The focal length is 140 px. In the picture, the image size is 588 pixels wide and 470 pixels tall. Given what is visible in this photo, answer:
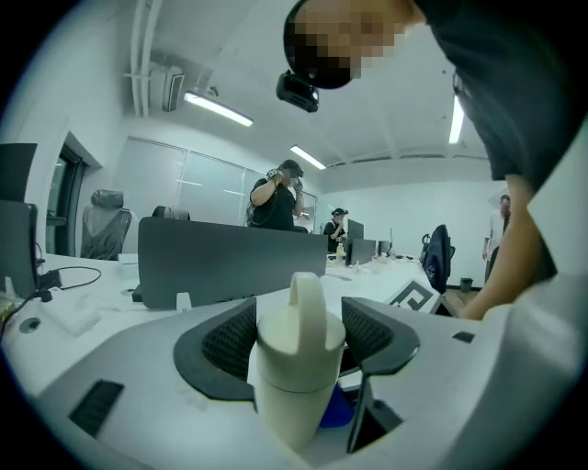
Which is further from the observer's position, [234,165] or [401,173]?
[401,173]

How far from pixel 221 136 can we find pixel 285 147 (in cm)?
166.2

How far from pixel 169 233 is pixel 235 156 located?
2.88m

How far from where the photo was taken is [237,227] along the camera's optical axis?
1.363ft

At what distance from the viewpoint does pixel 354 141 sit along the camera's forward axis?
9.950ft

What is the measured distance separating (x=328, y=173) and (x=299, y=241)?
4620 mm

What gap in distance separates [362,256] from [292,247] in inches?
35.58

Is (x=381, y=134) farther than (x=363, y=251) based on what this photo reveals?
Yes

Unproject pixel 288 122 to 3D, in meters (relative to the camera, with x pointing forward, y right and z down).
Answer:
(2.686, -0.217, -2.554)

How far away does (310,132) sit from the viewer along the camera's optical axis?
2968mm

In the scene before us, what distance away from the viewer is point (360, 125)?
2.44 meters

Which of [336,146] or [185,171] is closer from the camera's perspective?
[185,171]

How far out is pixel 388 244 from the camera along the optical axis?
188.6cm

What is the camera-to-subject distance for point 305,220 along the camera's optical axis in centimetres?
421.2

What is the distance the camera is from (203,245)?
342 millimetres

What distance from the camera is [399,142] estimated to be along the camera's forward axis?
2539 millimetres

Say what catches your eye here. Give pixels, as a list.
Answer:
- person [277, 197]
- container [294, 376]

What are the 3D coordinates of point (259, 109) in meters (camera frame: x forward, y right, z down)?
(2.305, -0.805, -2.630)
